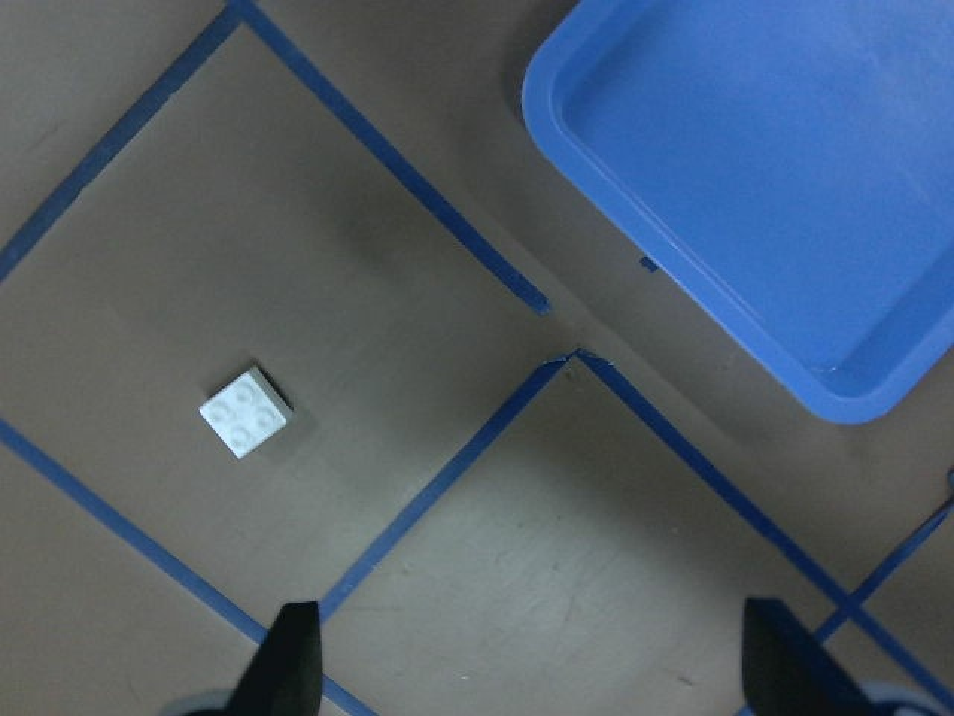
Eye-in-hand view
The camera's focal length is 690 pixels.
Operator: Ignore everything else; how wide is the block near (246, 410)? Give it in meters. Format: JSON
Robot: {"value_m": 0.04}
